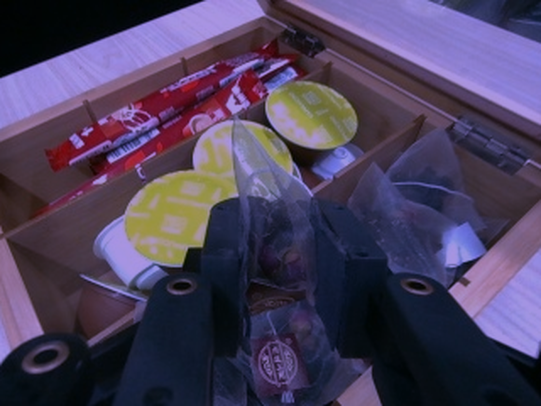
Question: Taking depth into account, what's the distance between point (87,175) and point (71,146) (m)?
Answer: 0.051

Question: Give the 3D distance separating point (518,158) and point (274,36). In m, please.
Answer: 0.172

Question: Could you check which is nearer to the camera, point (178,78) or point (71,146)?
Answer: point (71,146)

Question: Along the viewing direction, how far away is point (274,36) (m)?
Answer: 0.264

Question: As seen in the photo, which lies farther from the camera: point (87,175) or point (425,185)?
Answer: point (87,175)

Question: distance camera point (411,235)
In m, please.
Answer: 0.168

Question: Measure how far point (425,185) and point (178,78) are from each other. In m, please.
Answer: 0.168

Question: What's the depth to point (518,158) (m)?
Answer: 0.183

